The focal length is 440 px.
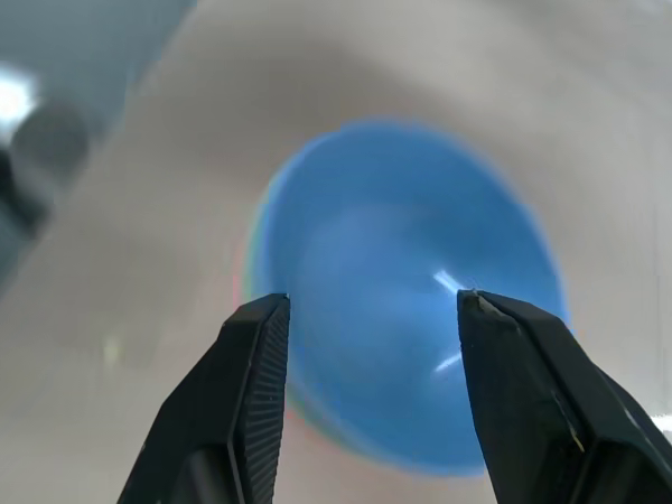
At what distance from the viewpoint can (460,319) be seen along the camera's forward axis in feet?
0.335

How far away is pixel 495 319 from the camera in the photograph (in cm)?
8.0

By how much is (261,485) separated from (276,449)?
0.011 m

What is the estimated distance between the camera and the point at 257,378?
6.6cm

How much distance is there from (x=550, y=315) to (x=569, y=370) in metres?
0.015

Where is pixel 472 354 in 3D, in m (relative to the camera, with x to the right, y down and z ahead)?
(0.028, 0.021, 0.092)

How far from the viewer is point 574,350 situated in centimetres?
6.8

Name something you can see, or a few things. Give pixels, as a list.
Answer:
- blue bowl (397, 212)

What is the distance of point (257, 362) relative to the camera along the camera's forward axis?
69 mm

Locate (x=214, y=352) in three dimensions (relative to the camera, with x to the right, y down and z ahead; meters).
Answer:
(-0.020, 0.016, 0.071)

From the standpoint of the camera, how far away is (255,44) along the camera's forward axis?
28.7 centimetres

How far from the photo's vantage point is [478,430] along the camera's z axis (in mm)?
86

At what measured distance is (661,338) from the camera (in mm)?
364
